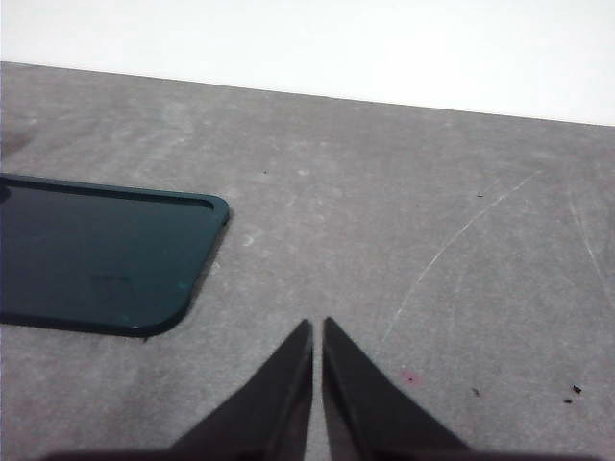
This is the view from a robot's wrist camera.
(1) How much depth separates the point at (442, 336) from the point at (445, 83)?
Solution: 0.385 metres
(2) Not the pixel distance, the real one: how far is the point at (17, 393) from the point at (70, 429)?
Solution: 0.040 metres
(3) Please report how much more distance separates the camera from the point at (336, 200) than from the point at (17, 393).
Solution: 0.196 metres
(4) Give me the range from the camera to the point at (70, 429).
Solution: 0.210 metres
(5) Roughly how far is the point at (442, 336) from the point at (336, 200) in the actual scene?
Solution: 0.179 metres
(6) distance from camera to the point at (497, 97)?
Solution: 0.672 metres
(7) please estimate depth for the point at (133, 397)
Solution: 0.227 metres
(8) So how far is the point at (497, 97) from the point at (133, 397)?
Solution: 0.652 metres
